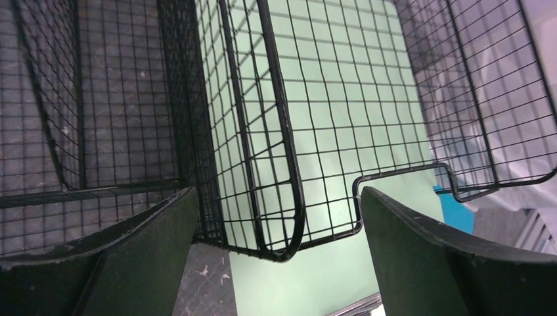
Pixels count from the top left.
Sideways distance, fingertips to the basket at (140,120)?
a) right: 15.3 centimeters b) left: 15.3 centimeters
b) left: 15.3 centimeters

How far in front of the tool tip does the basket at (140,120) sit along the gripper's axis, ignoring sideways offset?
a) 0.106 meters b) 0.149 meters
b) 0.149 meters

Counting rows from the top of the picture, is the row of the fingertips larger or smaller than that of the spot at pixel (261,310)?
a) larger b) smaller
b) smaller

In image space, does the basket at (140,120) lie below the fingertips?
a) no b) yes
a) no

